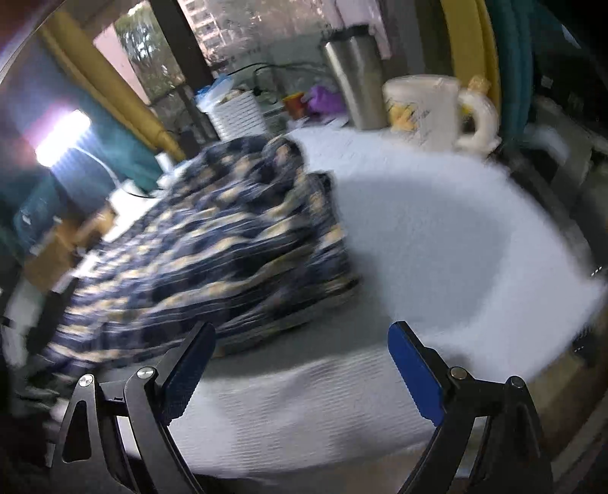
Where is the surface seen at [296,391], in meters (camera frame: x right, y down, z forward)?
(-0.001, 0.075, 0.122)

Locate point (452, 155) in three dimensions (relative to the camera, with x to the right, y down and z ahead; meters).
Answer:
(0.177, -0.124, 0.209)

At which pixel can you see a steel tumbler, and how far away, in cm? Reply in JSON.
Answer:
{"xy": [353, 83], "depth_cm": 24.8}

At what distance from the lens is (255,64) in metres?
0.394

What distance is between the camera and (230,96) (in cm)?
35.5

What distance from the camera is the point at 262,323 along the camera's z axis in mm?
140

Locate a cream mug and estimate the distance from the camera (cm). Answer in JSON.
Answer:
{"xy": [425, 110], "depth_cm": 18.2}

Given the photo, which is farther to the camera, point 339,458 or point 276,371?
point 276,371

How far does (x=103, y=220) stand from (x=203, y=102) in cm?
39.3

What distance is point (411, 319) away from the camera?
12.8cm

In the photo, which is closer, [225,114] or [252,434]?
[252,434]

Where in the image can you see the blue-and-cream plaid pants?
(213,243)

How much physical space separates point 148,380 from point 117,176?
0.633 metres

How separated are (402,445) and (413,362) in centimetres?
5.5

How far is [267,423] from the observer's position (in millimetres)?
115

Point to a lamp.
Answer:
(63, 138)

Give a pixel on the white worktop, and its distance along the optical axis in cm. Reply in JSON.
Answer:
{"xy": [436, 236], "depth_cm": 16.0}

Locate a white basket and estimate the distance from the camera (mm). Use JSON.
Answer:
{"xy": [238, 113], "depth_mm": 381}

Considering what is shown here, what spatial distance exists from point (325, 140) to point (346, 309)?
0.922 feet

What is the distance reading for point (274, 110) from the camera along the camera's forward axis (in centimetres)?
45.6

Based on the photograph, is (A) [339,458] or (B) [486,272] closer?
(A) [339,458]

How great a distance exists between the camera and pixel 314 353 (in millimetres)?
136

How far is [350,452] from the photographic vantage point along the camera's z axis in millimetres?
93
